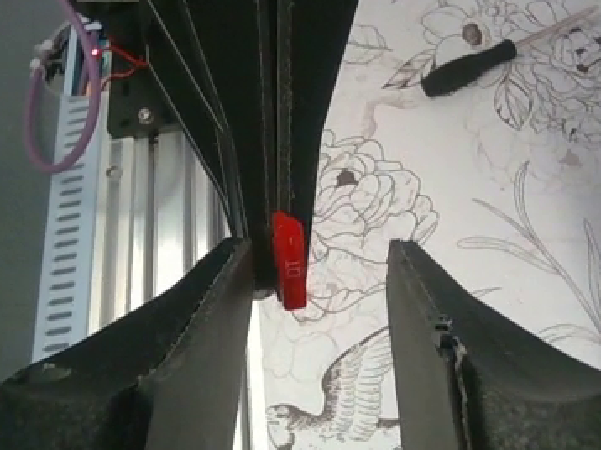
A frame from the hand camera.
The estimated depth of pixel (x=487, y=150) from the camera is 454 mm.
Relative to the camera, pixel (x=272, y=249) sits at a depth of 151 mm.
Between pixel (x=418, y=42) and pixel (x=284, y=338), the one that comes first in depth is pixel (x=284, y=338).
Taking depth into account, pixel (x=375, y=193) and pixel (x=398, y=103) are 77 mm apart.
The camera's distance to pixel (x=282, y=430) comes out to 411 mm.
The scene depth at pixel (x=398, y=103) is 487 mm.
Relative to the camera, pixel (x=375, y=193) sits at a depth of 461 mm.
